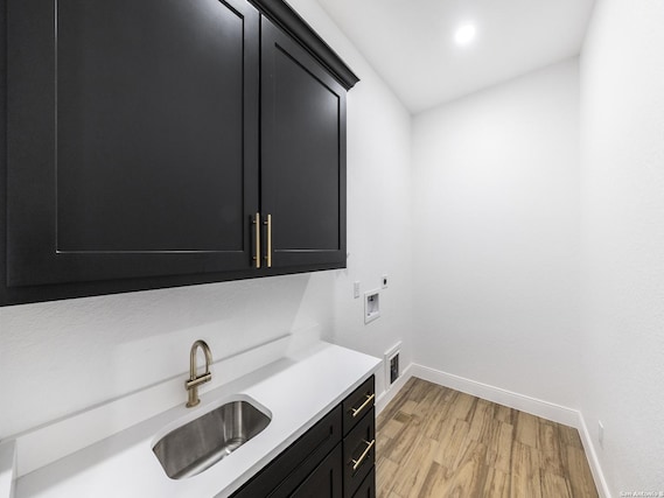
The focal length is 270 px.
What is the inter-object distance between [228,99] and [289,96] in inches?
11.7

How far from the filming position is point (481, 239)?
237 cm

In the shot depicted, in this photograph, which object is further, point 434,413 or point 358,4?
point 434,413

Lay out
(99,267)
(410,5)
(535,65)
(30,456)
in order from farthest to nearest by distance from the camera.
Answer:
(535,65), (410,5), (30,456), (99,267)

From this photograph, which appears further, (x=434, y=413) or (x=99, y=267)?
(x=434, y=413)

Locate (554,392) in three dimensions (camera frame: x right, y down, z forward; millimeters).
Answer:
(1801, 1157, 2042)

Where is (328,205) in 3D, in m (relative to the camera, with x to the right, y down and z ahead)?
(-0.01, -0.21, 1.31)

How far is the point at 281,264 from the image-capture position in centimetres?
105

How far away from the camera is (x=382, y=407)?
7.39ft

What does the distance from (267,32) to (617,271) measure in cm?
184

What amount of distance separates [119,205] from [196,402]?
783 mm

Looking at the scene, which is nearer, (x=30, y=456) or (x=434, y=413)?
(x=30, y=456)

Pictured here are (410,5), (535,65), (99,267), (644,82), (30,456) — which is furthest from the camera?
(535,65)

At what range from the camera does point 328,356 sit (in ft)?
4.73

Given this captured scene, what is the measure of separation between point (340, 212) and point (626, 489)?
177 cm

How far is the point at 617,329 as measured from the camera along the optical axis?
3.85ft

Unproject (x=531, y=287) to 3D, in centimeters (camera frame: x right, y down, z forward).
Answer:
(168, 32, 213)

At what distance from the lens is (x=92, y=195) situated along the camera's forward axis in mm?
634

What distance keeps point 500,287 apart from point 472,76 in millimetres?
1820

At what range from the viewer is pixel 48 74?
1.87 ft

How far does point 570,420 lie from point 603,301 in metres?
1.26

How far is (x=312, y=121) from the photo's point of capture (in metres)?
1.20

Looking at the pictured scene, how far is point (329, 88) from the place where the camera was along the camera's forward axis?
1.31m
